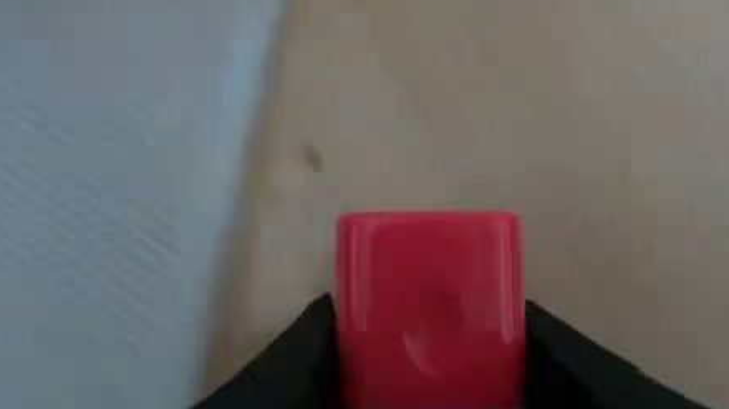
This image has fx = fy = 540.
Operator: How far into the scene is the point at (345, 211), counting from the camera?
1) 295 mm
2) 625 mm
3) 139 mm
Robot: 3
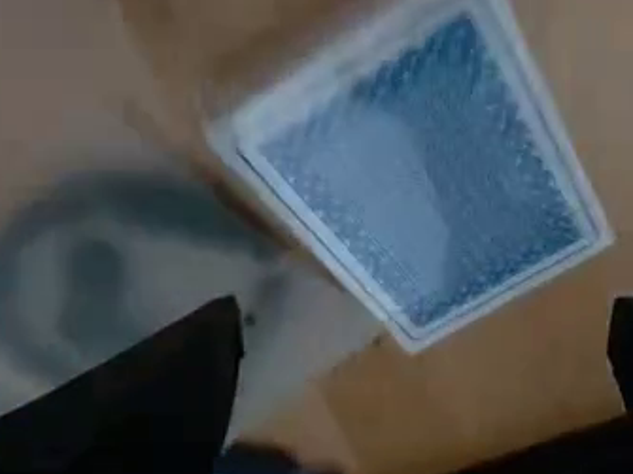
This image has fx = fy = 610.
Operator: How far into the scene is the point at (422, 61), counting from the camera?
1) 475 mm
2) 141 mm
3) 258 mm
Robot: 2
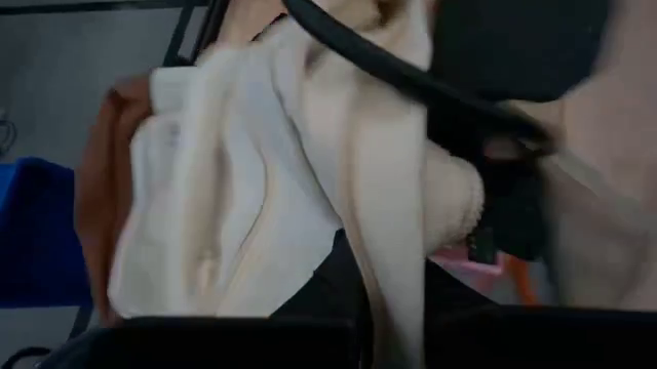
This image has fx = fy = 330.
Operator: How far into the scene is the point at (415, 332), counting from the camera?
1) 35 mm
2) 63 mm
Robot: 2
